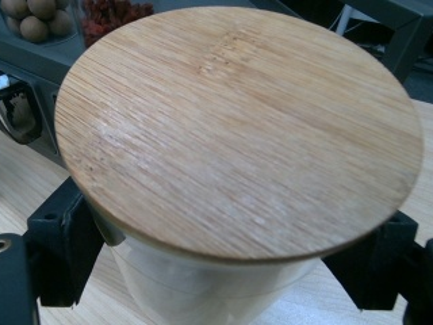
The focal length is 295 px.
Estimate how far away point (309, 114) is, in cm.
6.3
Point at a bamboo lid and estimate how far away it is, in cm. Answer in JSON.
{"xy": [238, 127], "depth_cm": 6.1}
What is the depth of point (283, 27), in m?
0.083
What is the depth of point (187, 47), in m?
0.078
